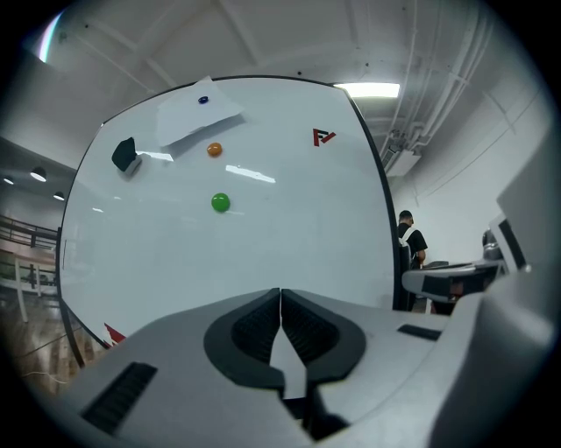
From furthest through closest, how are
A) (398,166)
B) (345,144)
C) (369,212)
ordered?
1. (398,166)
2. (345,144)
3. (369,212)

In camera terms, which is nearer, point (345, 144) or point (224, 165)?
point (224, 165)

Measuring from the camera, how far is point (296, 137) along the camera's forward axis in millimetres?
257

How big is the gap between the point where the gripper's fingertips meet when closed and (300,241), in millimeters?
107

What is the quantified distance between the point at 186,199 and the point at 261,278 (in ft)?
0.628

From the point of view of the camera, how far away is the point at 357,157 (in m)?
0.263

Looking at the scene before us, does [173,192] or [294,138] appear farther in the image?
[294,138]

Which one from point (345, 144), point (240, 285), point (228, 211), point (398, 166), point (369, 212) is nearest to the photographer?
point (240, 285)

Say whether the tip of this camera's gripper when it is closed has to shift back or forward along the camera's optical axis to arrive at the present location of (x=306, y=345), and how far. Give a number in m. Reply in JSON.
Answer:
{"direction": "back", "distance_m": 0.041}

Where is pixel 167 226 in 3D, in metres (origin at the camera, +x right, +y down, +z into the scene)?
(-0.203, 0.004, 0.195)

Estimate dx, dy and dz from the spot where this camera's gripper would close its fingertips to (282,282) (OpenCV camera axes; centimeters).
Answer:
(-0.5, 3.8, 8.6)

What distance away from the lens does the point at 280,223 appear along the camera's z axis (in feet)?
0.704

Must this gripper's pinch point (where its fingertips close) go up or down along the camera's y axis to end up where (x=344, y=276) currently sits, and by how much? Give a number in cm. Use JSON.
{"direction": "down", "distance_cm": 3.8}

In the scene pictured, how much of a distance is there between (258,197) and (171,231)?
0.167m

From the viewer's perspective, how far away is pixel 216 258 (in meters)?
0.193

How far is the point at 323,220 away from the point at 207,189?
21.3 centimetres

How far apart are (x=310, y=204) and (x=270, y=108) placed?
0.275m

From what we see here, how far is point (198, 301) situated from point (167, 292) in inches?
2.46

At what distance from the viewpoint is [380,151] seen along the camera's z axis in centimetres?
232.3

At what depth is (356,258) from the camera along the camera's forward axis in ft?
0.702

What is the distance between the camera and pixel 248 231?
207mm

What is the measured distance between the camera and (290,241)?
21.0 cm

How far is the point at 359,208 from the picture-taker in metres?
0.235

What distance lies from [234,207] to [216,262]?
0.093m

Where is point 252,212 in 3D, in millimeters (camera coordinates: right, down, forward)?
(-46, -19, 214)

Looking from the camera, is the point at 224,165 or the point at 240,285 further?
the point at 224,165

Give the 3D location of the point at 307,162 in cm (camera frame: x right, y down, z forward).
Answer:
(5.2, -12.2, 24.5)
